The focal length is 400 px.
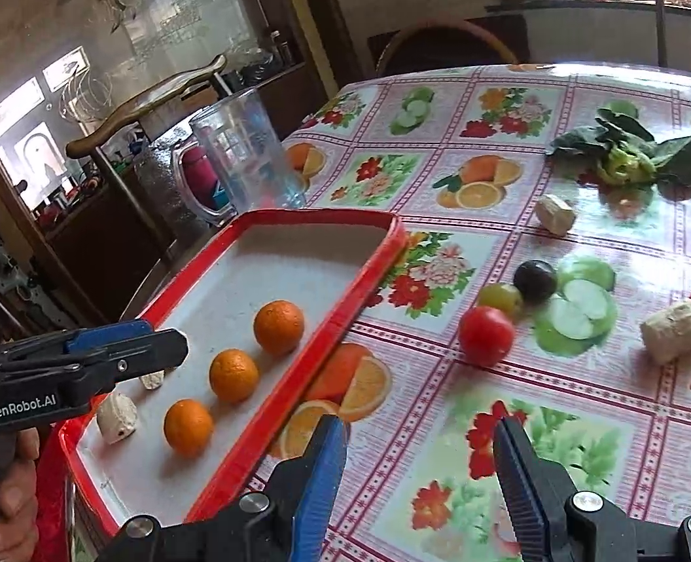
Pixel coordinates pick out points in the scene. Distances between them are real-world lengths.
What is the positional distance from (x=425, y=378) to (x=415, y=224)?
0.160m

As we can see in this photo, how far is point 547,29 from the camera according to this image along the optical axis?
1188 mm

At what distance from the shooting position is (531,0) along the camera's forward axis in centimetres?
115.9

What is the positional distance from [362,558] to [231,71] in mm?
1573

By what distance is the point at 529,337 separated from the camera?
0.212m

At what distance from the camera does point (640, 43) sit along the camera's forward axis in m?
0.941

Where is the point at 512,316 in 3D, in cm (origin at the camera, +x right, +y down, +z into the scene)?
(9.4, 1.9, 21.3)

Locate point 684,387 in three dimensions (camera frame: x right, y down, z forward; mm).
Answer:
(171, 51, 146)

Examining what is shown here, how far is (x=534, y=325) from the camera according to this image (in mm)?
216

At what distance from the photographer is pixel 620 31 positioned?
976 millimetres

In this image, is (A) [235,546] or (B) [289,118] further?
(B) [289,118]

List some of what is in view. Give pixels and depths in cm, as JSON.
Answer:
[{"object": "dark grape", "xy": [535, 281], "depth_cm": 22.0}, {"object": "tabletop", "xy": [635, 435], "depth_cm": 14.3}, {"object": "green grape", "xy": [500, 297], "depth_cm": 21.5}, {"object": "pale chunk", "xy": [676, 330], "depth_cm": 14.8}, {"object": "red tomato", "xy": [486, 335], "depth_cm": 19.6}]

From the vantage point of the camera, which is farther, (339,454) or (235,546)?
(339,454)

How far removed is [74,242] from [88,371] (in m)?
1.219

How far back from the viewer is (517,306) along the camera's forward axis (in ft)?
0.699

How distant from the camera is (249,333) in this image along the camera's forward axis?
31.2cm

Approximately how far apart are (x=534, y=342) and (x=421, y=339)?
6.9 cm

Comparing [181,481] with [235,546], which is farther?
[181,481]
